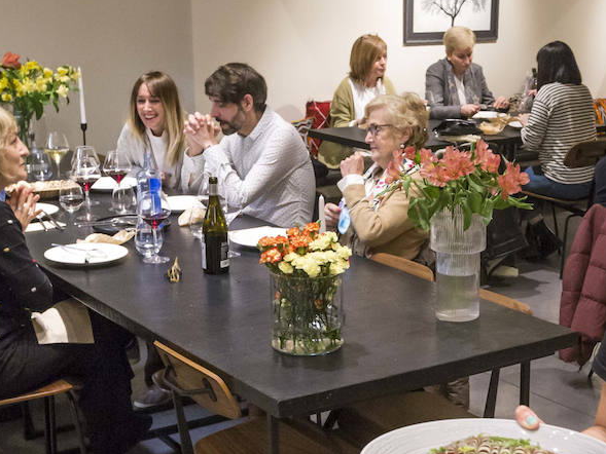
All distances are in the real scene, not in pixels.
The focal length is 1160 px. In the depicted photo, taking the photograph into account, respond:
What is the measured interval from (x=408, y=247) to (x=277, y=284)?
3.81ft

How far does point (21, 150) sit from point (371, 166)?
1.30m

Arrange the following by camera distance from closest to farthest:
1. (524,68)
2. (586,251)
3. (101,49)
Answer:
(586,251)
(101,49)
(524,68)

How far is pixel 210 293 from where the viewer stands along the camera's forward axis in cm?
358

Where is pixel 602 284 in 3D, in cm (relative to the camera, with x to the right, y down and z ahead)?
(116, 22, 438)

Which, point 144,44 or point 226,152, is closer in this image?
point 226,152

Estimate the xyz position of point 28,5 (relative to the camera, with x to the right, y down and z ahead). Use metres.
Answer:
(-1.63, -1.32, 7.17)

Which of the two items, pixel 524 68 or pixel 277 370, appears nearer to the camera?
pixel 277 370

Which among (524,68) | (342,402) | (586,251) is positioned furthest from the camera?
(524,68)

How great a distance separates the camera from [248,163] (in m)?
4.84

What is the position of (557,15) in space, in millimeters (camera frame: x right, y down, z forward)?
(2109, -1757, 9506)

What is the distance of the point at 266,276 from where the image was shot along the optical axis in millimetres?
3770

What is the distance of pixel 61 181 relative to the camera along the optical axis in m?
5.35

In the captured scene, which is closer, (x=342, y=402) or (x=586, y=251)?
(x=342, y=402)

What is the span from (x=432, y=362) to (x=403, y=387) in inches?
4.4

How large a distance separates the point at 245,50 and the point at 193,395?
17.1 feet

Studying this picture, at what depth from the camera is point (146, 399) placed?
476 cm

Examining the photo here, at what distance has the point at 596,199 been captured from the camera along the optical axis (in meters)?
4.56

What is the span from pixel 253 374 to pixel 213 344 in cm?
27

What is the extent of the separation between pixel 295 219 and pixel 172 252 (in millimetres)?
792

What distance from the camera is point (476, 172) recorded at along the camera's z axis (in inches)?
119

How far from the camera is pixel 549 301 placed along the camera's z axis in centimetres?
610

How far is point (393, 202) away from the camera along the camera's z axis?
395cm
